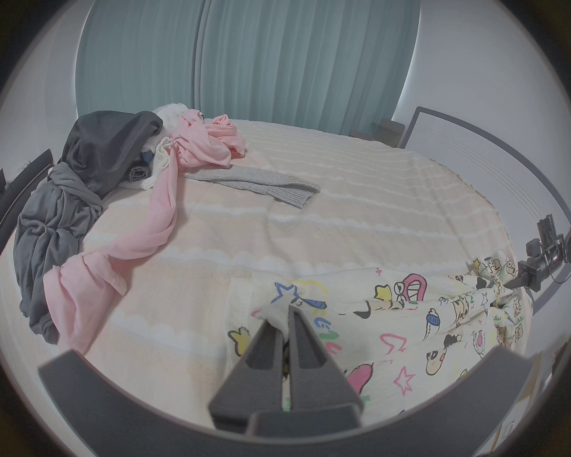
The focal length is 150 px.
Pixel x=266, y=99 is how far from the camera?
980 millimetres
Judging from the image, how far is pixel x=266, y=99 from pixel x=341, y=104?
628 millimetres
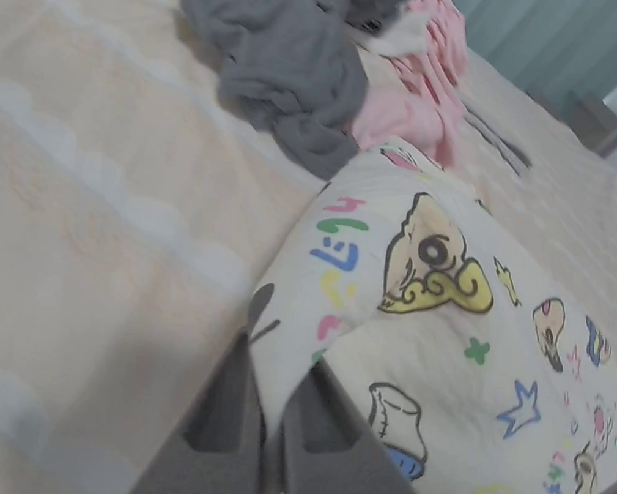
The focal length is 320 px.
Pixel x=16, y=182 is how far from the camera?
87 millimetres
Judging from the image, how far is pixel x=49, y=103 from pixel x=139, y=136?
46 millimetres
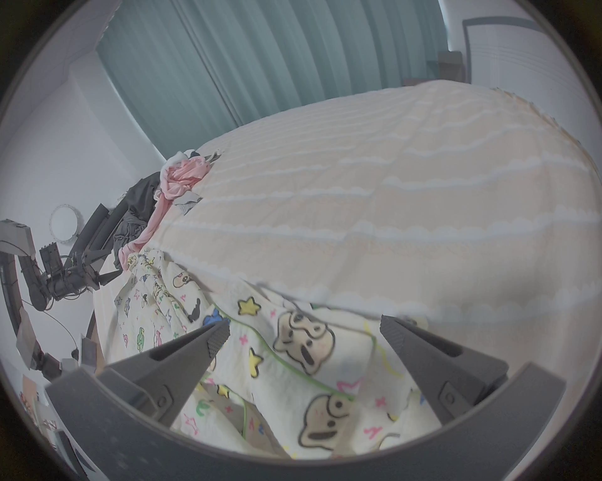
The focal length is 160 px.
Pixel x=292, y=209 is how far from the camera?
234 millimetres
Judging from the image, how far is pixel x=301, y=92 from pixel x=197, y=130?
1221 millimetres
